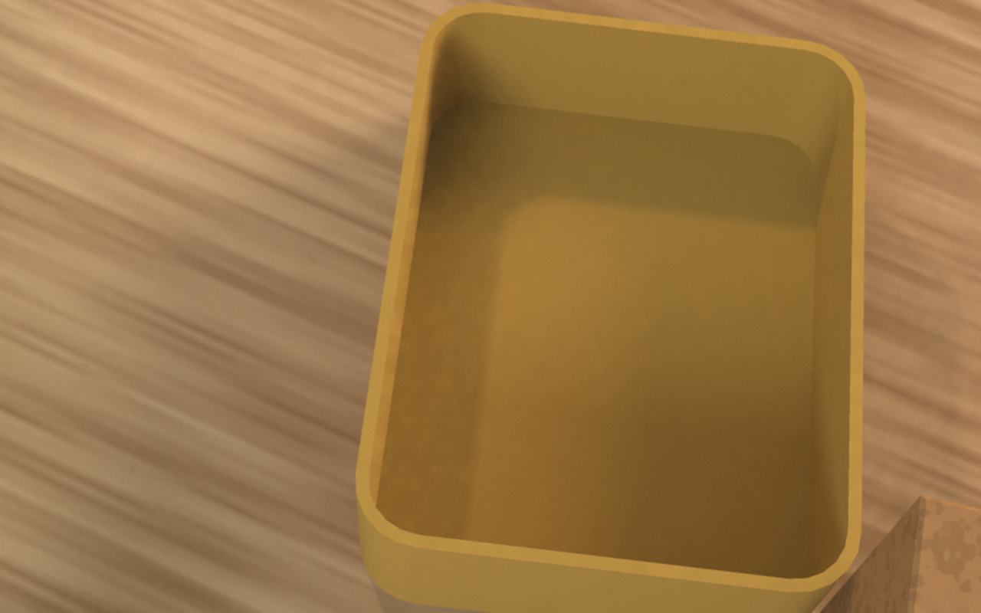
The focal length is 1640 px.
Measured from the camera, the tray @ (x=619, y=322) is 0.343 m away.
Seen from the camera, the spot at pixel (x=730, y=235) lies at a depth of 0.353 m.
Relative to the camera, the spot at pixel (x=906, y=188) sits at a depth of 0.364 m.
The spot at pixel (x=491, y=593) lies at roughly 0.305 m from the camera.
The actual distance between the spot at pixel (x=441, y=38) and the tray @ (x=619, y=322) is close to 0.069 m.
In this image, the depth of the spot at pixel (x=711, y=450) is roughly 0.331 m.
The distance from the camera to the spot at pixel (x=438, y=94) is 0.353 m.
